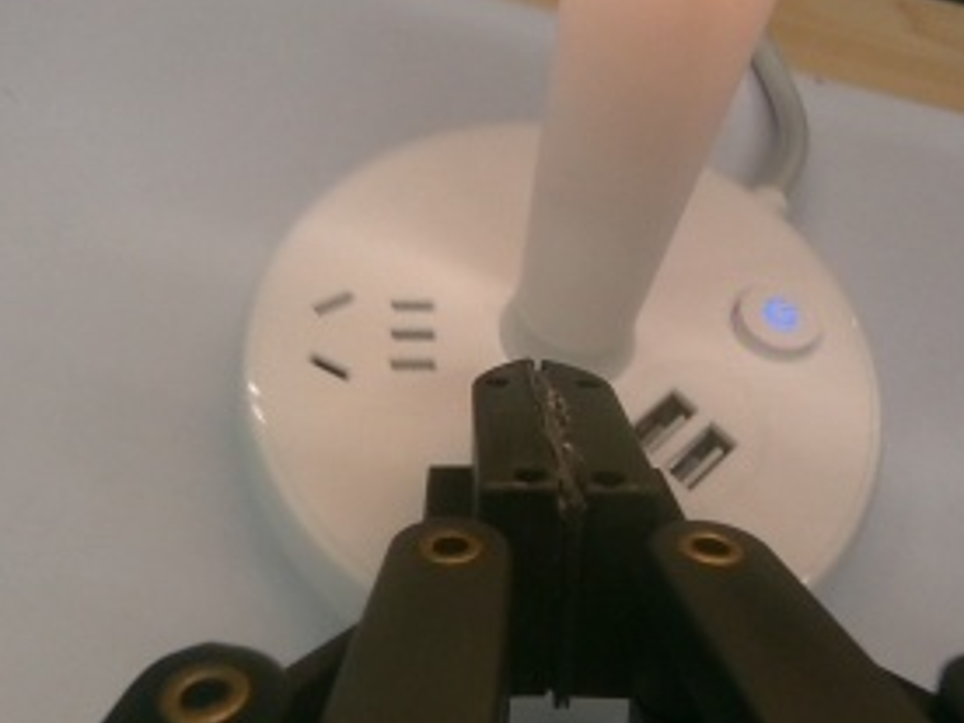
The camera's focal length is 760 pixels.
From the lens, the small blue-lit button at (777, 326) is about 14 cm away.
